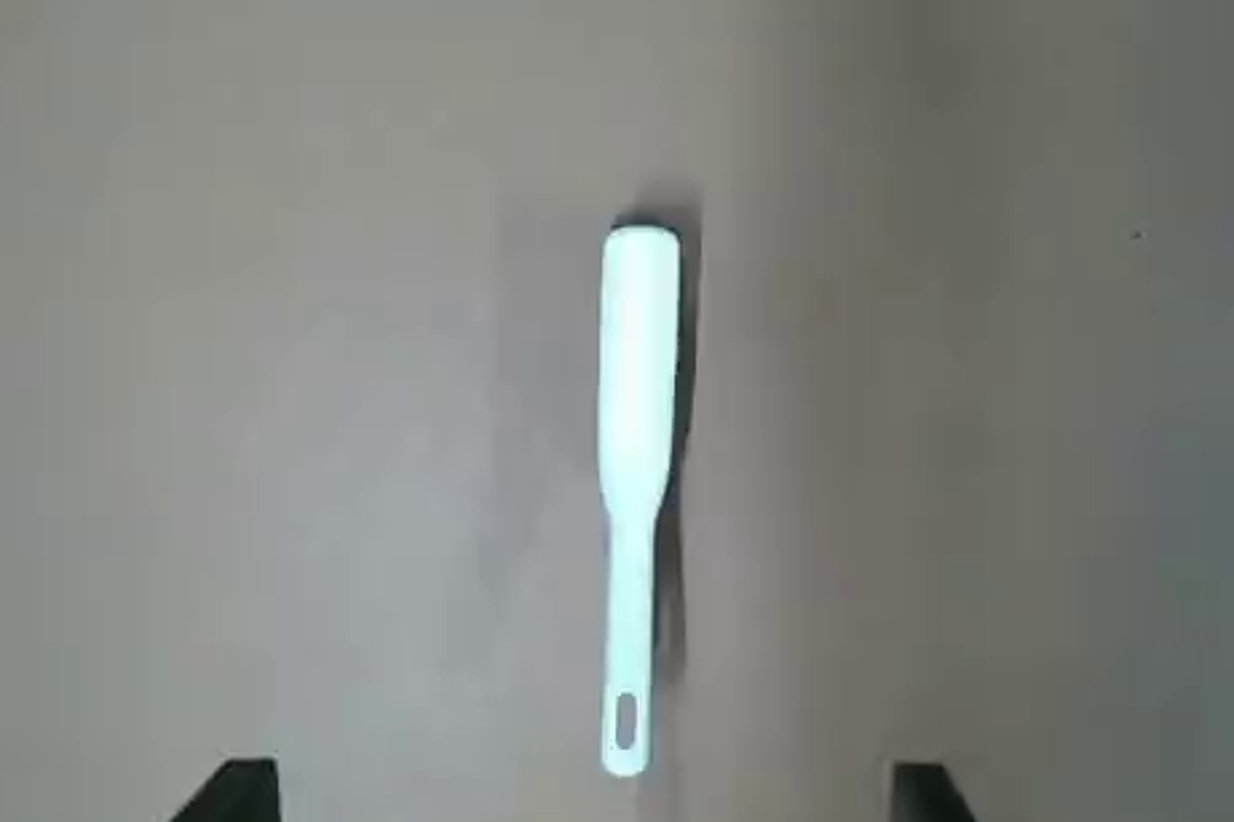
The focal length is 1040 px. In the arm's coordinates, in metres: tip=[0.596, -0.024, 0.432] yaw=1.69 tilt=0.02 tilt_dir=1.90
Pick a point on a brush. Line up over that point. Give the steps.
Brush: pixel (635, 488)
Going straight down, the gripper lands at: (628, 450)
Offset right in the image ≈ 0.004 m
Offset up in the image ≈ -0.021 m
Image right, in the arm's axes = (cos(yaw), sin(yaw)) = (cos(1.69), sin(1.69)) = (-0.119, 0.993)
Image up, in the arm's axes = (-sin(yaw), cos(yaw)) = (-0.993, -0.119)
Move = offset right * image right + offset up * image up = 0.004 * (-0.119, 0.993) + (-0.021) * (-0.993, -0.119) = (0.020, 0.006) m
Target = tip + move = (0.596, -0.024) + (0.020, 0.006) = (0.616, -0.018) m
Distance to move = sqrt(0.020^2 + 0.006^2) = 0.021 m
Lined up to begin with (within 0.02 m)? 0.021 >= 0.02, so no
